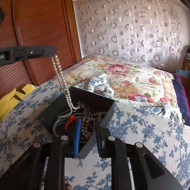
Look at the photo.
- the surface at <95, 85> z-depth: 75 cm
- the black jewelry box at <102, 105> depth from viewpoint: 20 cm
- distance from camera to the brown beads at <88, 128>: 19 cm
